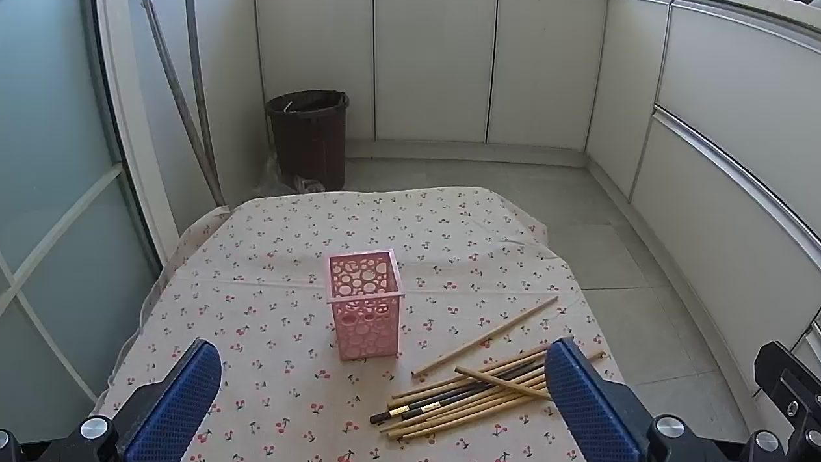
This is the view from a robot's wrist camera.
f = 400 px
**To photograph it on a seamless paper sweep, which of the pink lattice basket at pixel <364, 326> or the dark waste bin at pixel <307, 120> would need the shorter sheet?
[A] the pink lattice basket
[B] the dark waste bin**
A

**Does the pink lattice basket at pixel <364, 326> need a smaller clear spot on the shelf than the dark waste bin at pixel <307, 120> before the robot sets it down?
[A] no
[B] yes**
B

